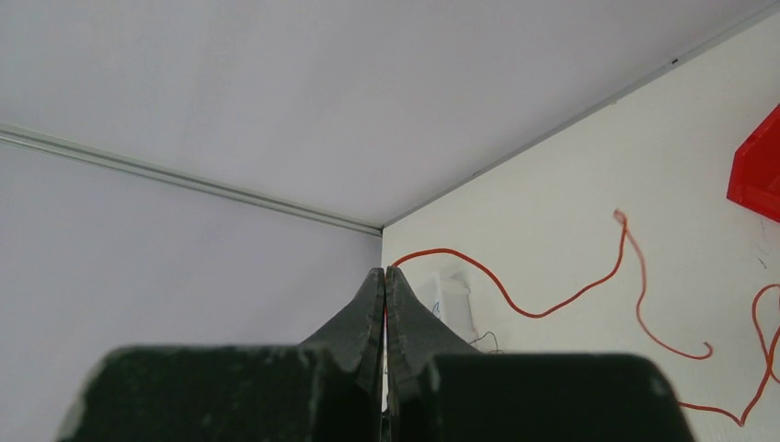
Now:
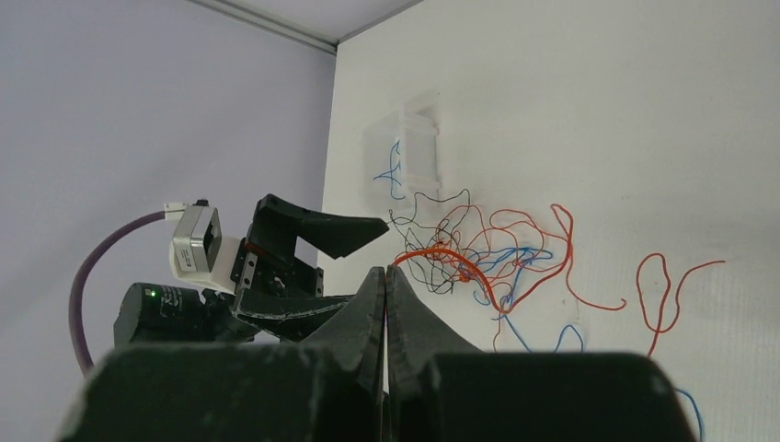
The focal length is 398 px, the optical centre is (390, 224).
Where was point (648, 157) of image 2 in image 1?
[633, 297]
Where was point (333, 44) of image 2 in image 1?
[379, 229]
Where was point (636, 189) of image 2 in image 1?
[631, 324]
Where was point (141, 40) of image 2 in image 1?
[238, 239]
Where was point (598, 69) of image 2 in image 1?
[581, 235]
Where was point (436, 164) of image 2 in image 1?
[471, 318]
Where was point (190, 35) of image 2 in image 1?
[273, 232]
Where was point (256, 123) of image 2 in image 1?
[318, 295]
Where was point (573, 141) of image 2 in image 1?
[575, 290]
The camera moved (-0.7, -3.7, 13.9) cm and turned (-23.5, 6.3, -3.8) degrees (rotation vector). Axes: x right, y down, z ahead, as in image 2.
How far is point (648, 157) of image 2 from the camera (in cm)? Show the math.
Same point in image 1: (633, 297)
Lens distortion: small
Without the rotation = (633, 297) rotated by (23.5, -6.3, 3.8) degrees = (577, 146)
Parallax in x = 577 - 648 = -71 px
Pixels from centre = 577 - 390 = 187 px
Depth = (focal length × move right - pixels from centre × move ahead) / parallax = (398 × (-0.7) - 187 × 13.9) / (-71) = (-278.6 - 2599.3) / (-71) = -2877.9 / (-71) = 40.5 cm
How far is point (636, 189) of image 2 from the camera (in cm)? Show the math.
Same point in image 1: (631, 324)
Lens distortion: small
Without the rotation = (631, 324) rotated by (23.5, -6.3, 3.8) degrees = (569, 170)
Parallax in x = 569 - 636 = -67 px
Pixels from centre = 569 - 390 = 179 px
Depth = (focal length × move right - pixels from centre × move ahead) / parallax = (398 × (-0.7) - 179 × 13.9) / (-67) = (-278.6 - 2488.1) / (-67) = -2766.7 / (-67) = 41.3 cm
